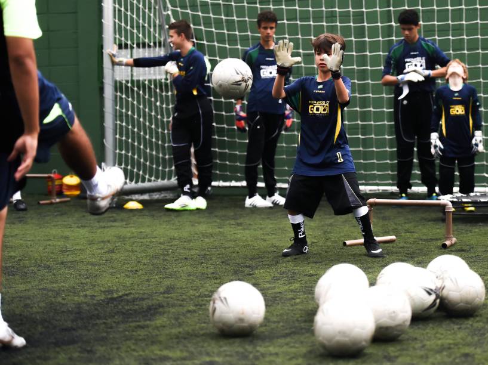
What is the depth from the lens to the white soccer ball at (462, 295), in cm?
642.0
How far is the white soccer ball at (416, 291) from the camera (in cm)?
635.5
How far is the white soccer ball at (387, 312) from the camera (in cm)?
572.5
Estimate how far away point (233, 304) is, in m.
5.925
